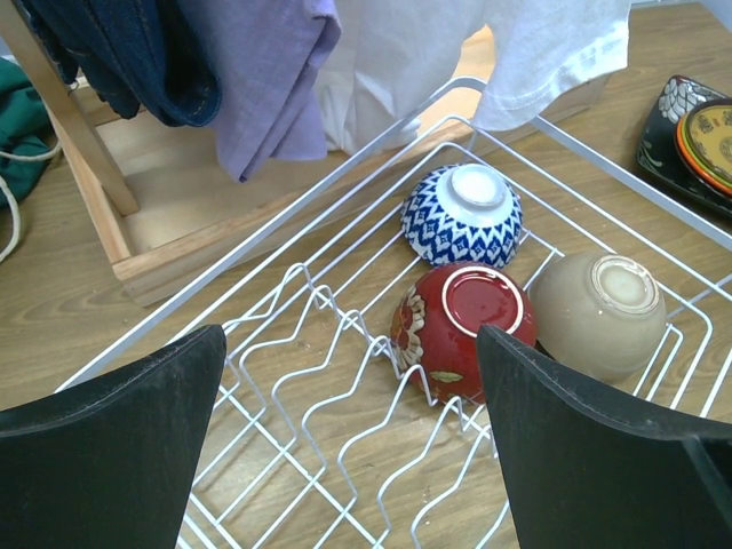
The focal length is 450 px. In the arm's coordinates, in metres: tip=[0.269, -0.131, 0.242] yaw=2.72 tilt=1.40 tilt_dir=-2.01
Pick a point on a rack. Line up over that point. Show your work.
Rack: at (326, 452)
Going straight down, the gripper lands at: (333, 451)
Error right in the image: about -0.005 m
Error up in the image: about -0.001 m
Image right, in the arm's axes = (cos(yaw), sin(yaw)) = (cos(2.72), sin(2.72)) = (-0.912, 0.409)
Image up, in the arm's axes = (-sin(yaw), cos(yaw)) = (-0.409, -0.912)
Move = error right * image right + error up * image up = -0.005 * (-0.912, 0.409) + (-0.001) * (-0.409, -0.912) = (0.005, -0.001) m
New position = tip + move = (0.269, -0.131) + (0.005, -0.001) = (0.274, -0.132) m
Distance to move = sqrt(0.005^2 + (-0.001)^2) = 0.005 m
Lined up before moving (within 0.02 m)? 0.005 < 0.02, so yes
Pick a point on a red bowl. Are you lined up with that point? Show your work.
Red bowl: at (461, 296)
Going straight down, the gripper lands at: (333, 451)
Error right in the image: about 0.085 m
Error up in the image: about 0.091 m
Image right, in the arm's axes = (cos(yaw), sin(yaw)) = (cos(2.72), sin(2.72)) = (-0.912, 0.409)
Image up, in the arm's axes = (-sin(yaw), cos(yaw)) = (-0.409, -0.912)
Move = error right * image right + error up * image up = 0.085 * (-0.912, 0.409) + 0.091 * (-0.409, -0.912) = (-0.115, -0.048) m
New position = tip + move = (0.269, -0.131) + (-0.115, -0.048) = (0.154, -0.179) m
Distance to move = sqrt((-0.115)^2 + (-0.048)^2) = 0.125 m
Lined up (within 0.02 m)? 0.125 >= 0.02, so no
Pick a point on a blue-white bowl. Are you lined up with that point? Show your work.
Blue-white bowl: at (461, 214)
Going straight down, the gripper lands at: (333, 451)
Error right in the image: about 0.099 m
Error up in the image: about 0.178 m
Image right, in the arm's axes = (cos(yaw), sin(yaw)) = (cos(2.72), sin(2.72)) = (-0.912, 0.409)
Image up, in the arm's axes = (-sin(yaw), cos(yaw)) = (-0.409, -0.912)
Move = error right * image right + error up * image up = 0.099 * (-0.912, 0.409) + 0.178 * (-0.409, -0.912) = (-0.163, -0.122) m
New position = tip + move = (0.269, -0.131) + (-0.163, -0.122) = (0.106, -0.253) m
Distance to move = sqrt((-0.163)^2 + (-0.122)^2) = 0.204 m
Lined up (within 0.02 m)? 0.204 >= 0.02, so no
